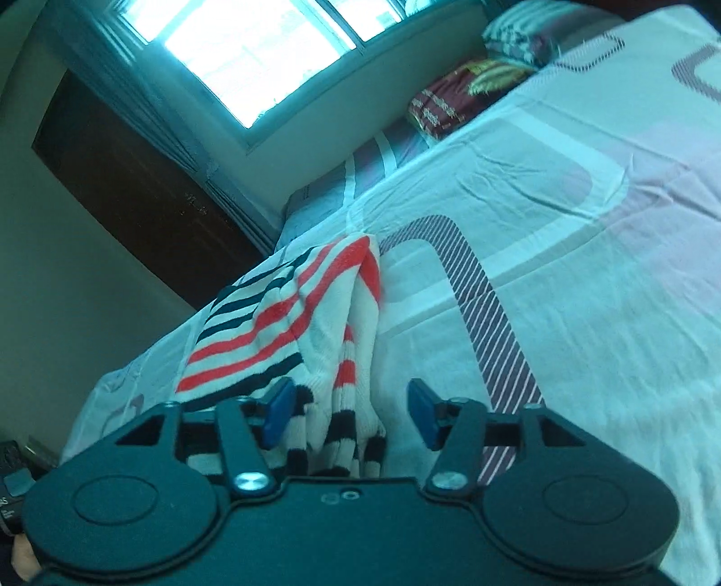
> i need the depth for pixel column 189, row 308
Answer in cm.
Roughly 235.1 cm from the viewpoint.
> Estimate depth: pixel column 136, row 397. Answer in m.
Close to 0.577 m.
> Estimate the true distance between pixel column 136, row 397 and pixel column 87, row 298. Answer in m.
approx 1.794 m
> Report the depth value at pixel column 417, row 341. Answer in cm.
Estimated at 21.8 cm.
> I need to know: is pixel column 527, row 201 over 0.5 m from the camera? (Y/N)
N.
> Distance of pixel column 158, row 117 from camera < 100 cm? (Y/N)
N.
